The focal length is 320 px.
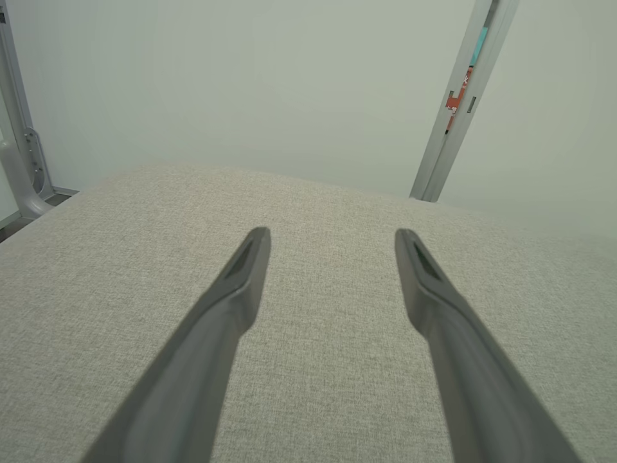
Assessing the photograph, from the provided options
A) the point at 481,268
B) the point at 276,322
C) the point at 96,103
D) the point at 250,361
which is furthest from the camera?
the point at 96,103

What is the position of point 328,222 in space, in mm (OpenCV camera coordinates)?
(25, -12, 362)

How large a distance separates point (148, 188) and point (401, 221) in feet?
1.032

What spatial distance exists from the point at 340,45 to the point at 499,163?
45.7 centimetres

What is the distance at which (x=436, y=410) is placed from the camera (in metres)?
0.199

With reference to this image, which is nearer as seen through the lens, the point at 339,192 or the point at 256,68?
the point at 339,192

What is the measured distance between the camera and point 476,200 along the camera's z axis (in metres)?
0.772

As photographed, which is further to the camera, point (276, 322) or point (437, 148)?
point (437, 148)

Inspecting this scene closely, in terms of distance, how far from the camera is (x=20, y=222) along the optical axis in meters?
0.777

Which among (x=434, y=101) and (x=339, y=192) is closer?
(x=339, y=192)

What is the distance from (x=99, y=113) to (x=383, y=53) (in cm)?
68.5

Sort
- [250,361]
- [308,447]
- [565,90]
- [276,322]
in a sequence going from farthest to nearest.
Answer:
[565,90]
[276,322]
[250,361]
[308,447]

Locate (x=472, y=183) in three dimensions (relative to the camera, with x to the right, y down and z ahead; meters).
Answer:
(0.407, -0.120, 0.749)

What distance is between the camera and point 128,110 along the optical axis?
0.757m

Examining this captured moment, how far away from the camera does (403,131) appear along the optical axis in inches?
27.54

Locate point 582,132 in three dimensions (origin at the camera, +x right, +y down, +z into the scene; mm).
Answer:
(621, -223, 652)

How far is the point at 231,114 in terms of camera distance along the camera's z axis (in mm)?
728

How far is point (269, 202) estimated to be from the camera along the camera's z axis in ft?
1.260

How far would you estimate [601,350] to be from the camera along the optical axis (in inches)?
9.93

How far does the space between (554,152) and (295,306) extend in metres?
0.765

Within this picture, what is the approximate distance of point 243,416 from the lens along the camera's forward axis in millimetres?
184

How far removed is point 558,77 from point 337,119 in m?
0.471

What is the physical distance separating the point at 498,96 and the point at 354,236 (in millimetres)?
551
